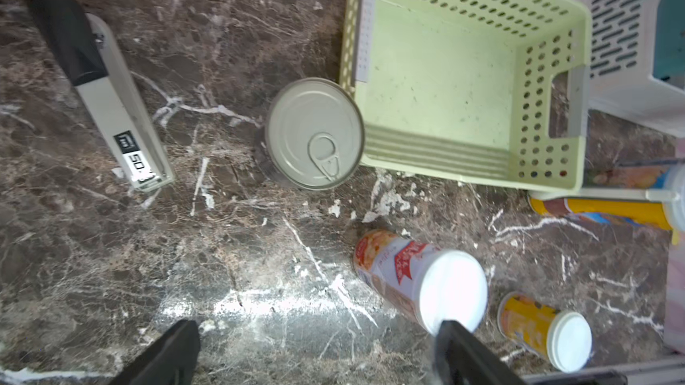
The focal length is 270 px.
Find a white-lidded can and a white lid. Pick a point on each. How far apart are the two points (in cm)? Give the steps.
White-lidded can: pixel (430, 281), depth ≈ 20.3 cm
White lid: pixel (452, 296), depth ≈ 20.6 cm
Gap in the image plane ≈ 2.1 cm
Depth gap = 20.6 - 20.3 = 0.3 cm
Total distance = sqrt(gap in the image plane^2 + depth gap^2) = sqrt(2.1^2 + 0.3^2) = 2.1 cm
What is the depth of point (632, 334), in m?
0.470
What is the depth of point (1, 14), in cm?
22.3
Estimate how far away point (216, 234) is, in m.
0.270
